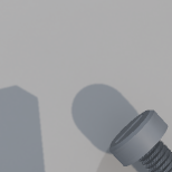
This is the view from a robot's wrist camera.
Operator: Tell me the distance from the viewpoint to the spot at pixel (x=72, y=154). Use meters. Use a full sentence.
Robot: The depth of the spot at pixel (x=72, y=154) is 0.115 meters.
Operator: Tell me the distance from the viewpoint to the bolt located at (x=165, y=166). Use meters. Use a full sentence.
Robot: The depth of the bolt located at (x=165, y=166) is 0.108 meters.
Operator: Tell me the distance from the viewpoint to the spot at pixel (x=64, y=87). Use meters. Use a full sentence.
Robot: The depth of the spot at pixel (x=64, y=87) is 0.117 meters.
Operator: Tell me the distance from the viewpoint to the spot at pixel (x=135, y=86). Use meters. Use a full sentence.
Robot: The depth of the spot at pixel (x=135, y=86) is 0.122 meters.
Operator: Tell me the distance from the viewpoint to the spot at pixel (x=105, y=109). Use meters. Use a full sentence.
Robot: The depth of the spot at pixel (x=105, y=109) is 0.119 meters.
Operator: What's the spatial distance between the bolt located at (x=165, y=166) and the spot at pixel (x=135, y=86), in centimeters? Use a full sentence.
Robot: The spot at pixel (x=135, y=86) lies at a distance from the bolt located at (x=165, y=166) of about 2.5 centimeters.
